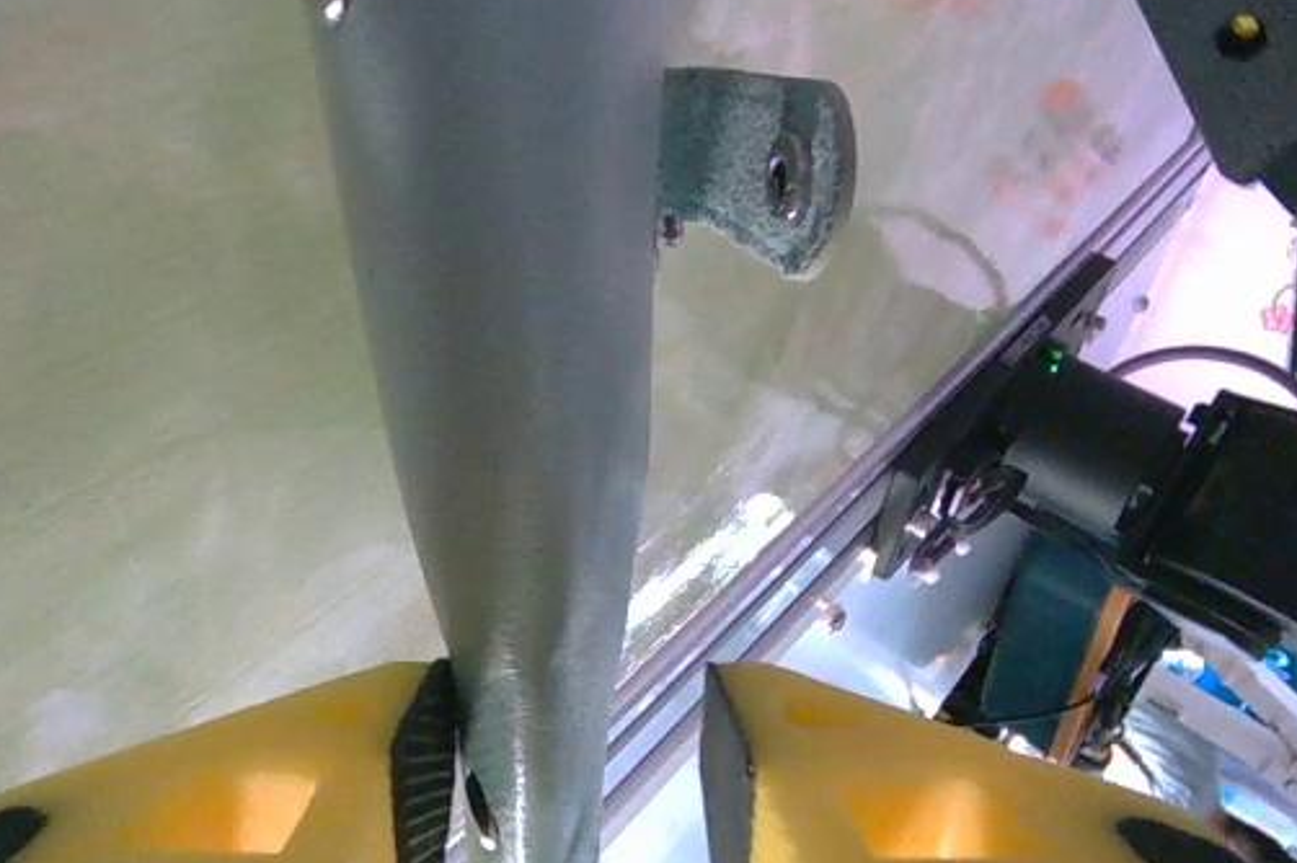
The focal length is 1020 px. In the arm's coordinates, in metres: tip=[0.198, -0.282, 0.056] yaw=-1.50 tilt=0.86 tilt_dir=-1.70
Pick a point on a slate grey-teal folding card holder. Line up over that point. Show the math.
Slate grey-teal folding card holder: at (487, 228)
Where the gripper would land: (558, 634)
Error right in the picture ≈ -0.001 m
Error up in the picture ≈ 0.043 m
Picture right, in the arm's axes = (cos(yaw), sin(yaw)) = (cos(-1.50), sin(-1.50)) = (0.071, -0.997)
Picture up, in the arm's axes = (-sin(yaw), cos(yaw)) = (0.997, 0.071)
Move = error right × picture right + error up × picture up = -0.001 × (0.071, -0.997) + 0.043 × (0.997, 0.071) = (0.043, 0.004) m
New position = tip + move = (0.198, -0.282) + (0.043, 0.004) = (0.241, -0.278) m
Length of the move = √(0.043² + 0.004²) = 0.043 m
Lined up to begin with (within 0.02 m)? 0.043 ≥ 0.02, so no
